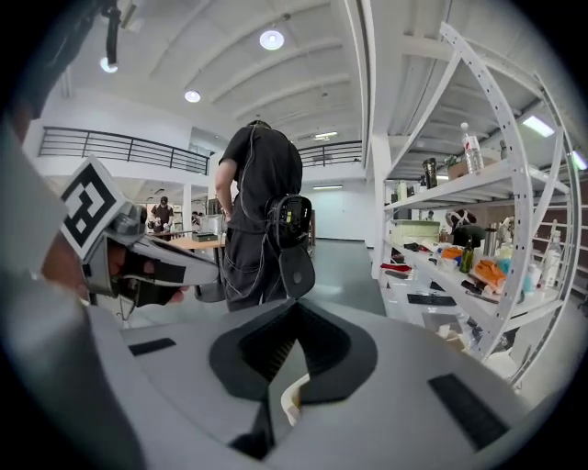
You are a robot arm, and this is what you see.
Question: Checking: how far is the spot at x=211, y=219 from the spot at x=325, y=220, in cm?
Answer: Looks like 436.4 cm.

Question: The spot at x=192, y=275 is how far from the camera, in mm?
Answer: Around 122 mm.

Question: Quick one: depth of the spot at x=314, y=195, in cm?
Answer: The camera is 584.5 cm from the spot at x=314, y=195.

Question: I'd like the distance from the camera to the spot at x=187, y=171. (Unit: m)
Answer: About 4.165 m.

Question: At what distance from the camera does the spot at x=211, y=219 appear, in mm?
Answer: It's about 2497 mm away.

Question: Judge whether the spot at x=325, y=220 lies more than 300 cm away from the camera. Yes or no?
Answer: yes

